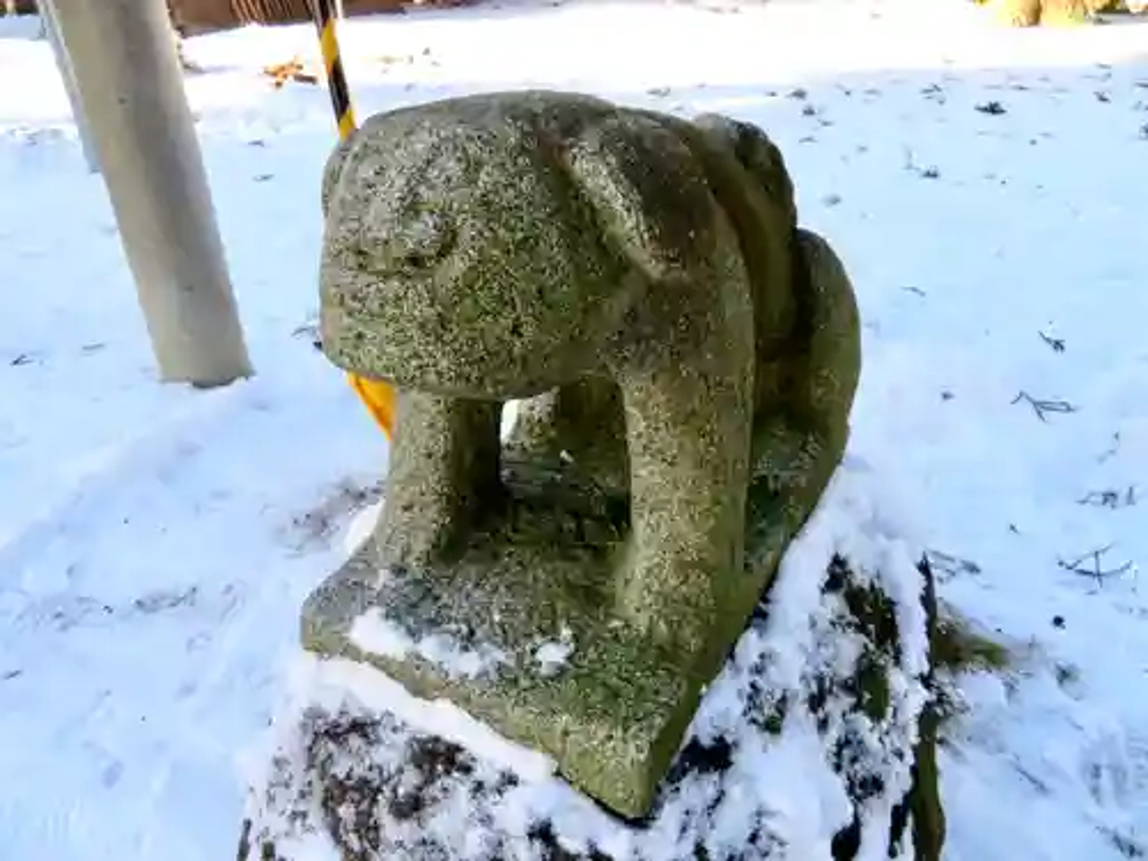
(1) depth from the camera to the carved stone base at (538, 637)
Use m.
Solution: 1.28
